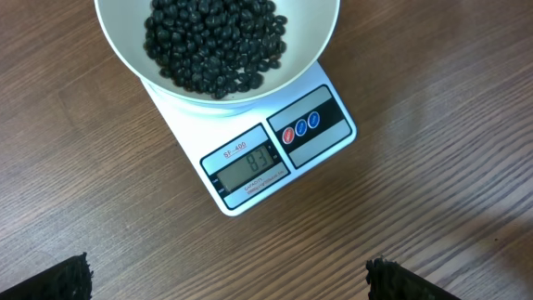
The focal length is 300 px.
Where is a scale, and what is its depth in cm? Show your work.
Location: (251, 149)
Edges: (186, 153), (322, 69)
Size in the image = sqrt((322 - 186)^2 + (153 - 69)^2) = 160 px
Real size: about 15.0 cm
Depth = focal length * real size / size in the image = 300 * 15.0 / 160 = 28.1 cm
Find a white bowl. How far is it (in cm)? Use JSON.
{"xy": [311, 14], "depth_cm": 23.8}
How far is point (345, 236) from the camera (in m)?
0.30
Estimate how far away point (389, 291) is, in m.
0.09
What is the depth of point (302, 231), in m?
0.30
